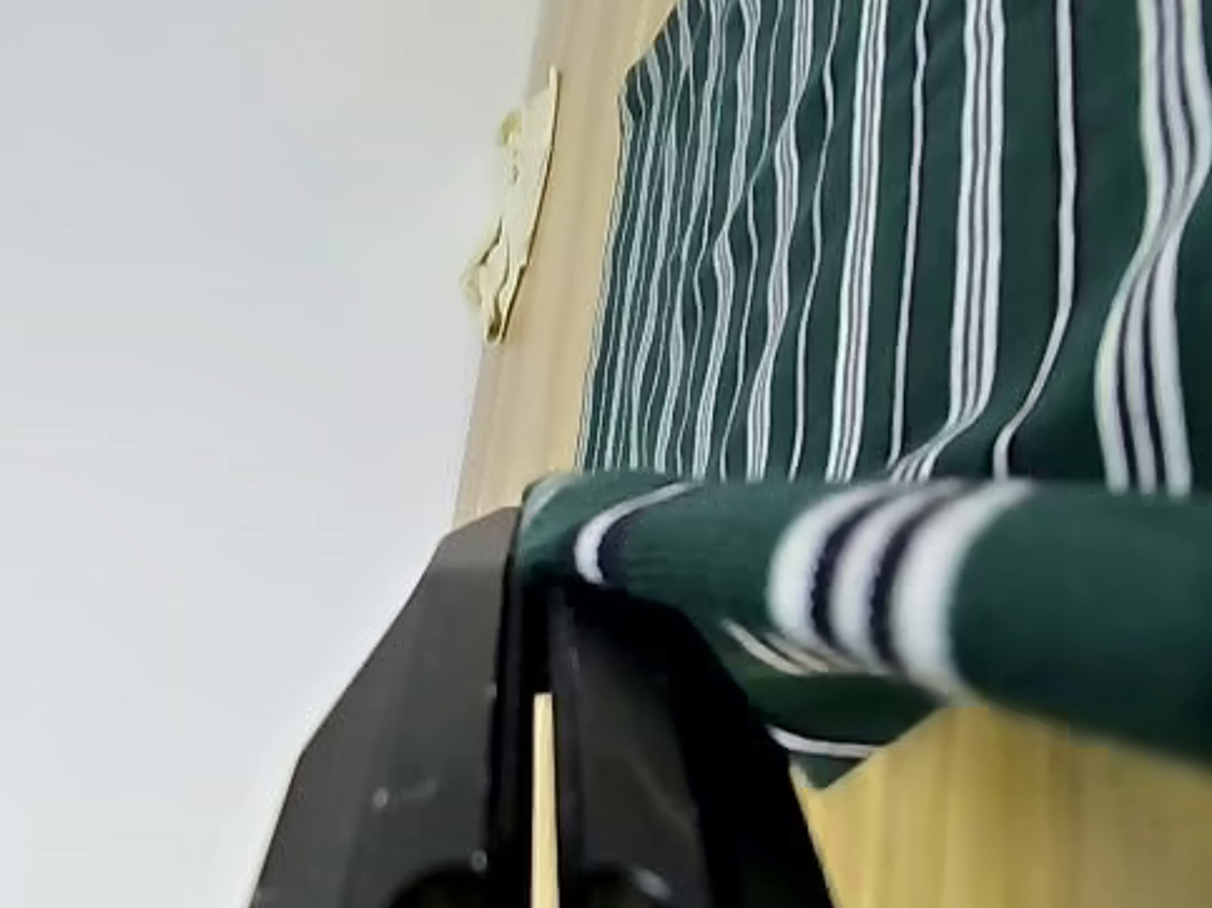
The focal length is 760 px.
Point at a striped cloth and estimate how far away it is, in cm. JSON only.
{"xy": [949, 397], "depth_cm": 14.0}
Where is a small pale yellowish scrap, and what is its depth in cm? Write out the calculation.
Pixel: (493, 304)
Opposite edges: (482, 327), (537, 93)
Size in the image = sqrt((537 - 482)**2 + (327 - 93)**2) = 240 px
Physical size ~ 20.1 cm
Depth = focal length * physical size / size in the image = 760 * 20.1 / 240 = 63.7 cm
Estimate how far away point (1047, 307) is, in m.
0.124
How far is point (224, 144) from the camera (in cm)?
65.9
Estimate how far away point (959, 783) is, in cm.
13.9
